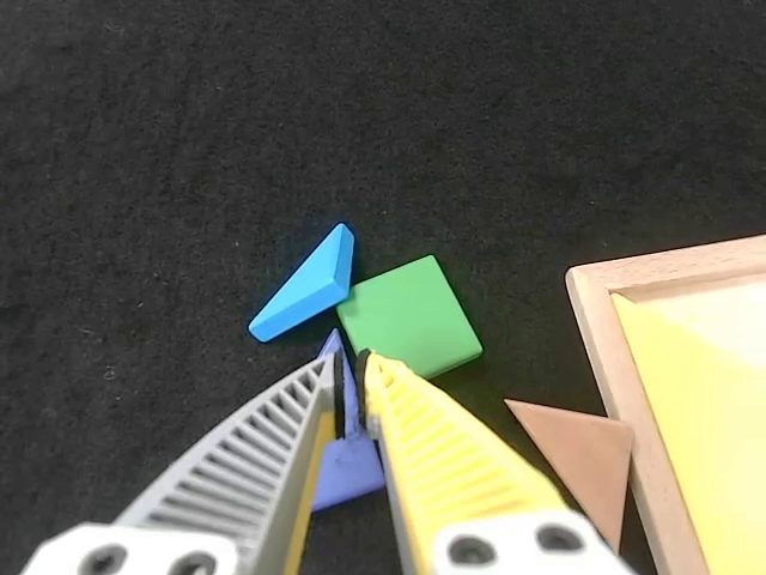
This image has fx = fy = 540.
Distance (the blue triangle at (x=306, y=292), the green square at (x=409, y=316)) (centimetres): 3.2
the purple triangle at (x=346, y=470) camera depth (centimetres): 14.9
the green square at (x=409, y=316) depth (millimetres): 167
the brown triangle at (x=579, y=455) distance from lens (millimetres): 155
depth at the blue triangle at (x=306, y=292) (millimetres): 164
